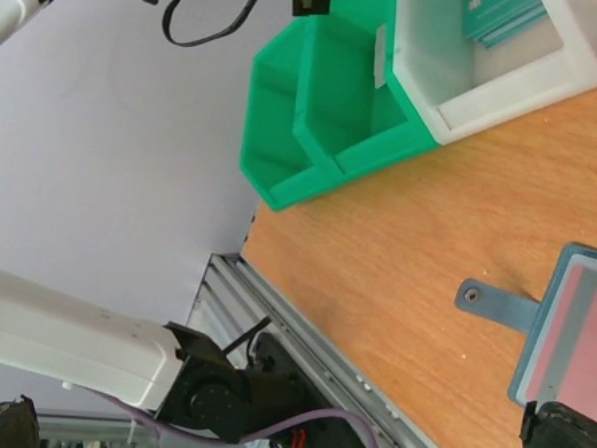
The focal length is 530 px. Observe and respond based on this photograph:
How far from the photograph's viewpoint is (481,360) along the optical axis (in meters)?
0.359

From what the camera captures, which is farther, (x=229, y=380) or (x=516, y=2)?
(x=229, y=380)

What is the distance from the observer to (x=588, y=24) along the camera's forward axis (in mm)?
307

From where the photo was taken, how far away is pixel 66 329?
0.365m

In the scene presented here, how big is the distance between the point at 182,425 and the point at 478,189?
299mm

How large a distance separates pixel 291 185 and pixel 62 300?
0.829 feet

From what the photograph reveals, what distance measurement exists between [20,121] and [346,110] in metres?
0.386

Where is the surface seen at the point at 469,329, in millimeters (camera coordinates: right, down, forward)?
(120, 75, 373)

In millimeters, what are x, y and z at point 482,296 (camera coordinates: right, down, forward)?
(116, 46, 334)

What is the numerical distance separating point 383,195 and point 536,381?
22.2 centimetres

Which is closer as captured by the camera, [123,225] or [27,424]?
[27,424]

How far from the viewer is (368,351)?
454 mm

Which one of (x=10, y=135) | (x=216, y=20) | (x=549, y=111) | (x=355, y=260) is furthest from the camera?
(x=216, y=20)

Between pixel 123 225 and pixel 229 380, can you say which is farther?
pixel 123 225

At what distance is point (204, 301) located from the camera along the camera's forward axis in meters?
0.757

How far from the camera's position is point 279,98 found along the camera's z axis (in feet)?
1.986

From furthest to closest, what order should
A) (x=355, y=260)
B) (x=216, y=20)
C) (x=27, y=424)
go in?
1. (x=216, y=20)
2. (x=355, y=260)
3. (x=27, y=424)

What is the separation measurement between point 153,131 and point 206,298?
24.7 cm

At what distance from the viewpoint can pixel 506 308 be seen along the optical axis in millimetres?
337

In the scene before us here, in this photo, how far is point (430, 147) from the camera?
40.9cm

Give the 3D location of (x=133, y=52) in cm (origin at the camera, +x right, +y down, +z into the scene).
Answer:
(-20.1, -20.8, 63.7)

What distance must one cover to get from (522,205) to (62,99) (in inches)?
20.58

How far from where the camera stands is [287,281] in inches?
23.25
